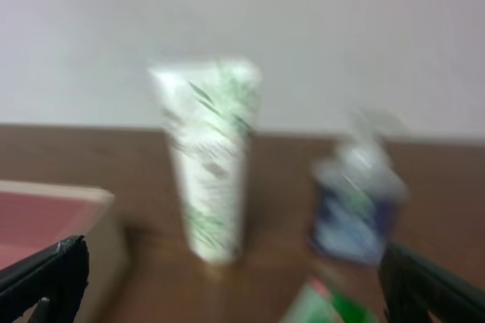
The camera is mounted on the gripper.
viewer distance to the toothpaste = 23.1 centimeters
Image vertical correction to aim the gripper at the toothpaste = Up
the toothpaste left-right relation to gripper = Left
